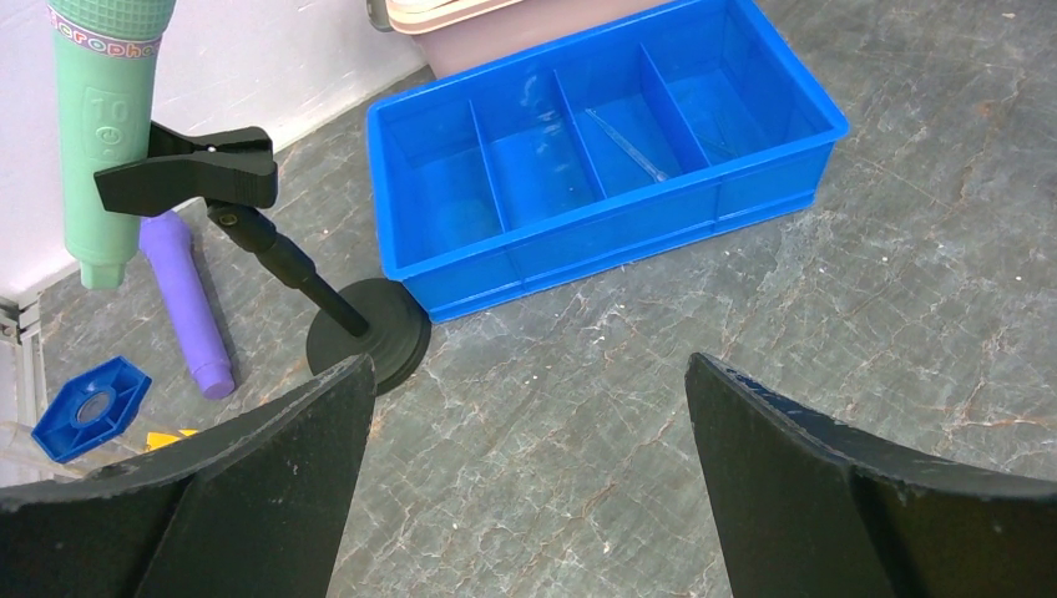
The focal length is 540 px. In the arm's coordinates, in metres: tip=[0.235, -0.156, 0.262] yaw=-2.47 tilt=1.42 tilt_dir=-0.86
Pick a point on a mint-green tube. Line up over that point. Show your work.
Mint-green tube: at (106, 137)
Where the gripper would land: (611, 513)
Gap right in the picture ≈ -0.193 m
Gap up in the picture ≈ 0.125 m
Picture right, in the arm's axes = (cos(yaw), sin(yaw)) = (cos(-2.47), sin(-2.47)) = (-0.783, -0.622)
Picture up, in the arm's axes = (-sin(yaw), cos(yaw)) = (0.622, -0.783)
Move = gap right × picture right + gap up × picture up = -0.193 × (-0.783, -0.622) + 0.125 × (0.622, -0.783) = (0.229, 0.022) m
Goal = tip + move = (0.235, -0.156) + (0.229, 0.022) = (0.464, -0.134) m
Length of the move = √(0.229² + 0.022²) = 0.230 m
Lined up to begin with (within 0.02 m)? 0.230 ≥ 0.02, so no
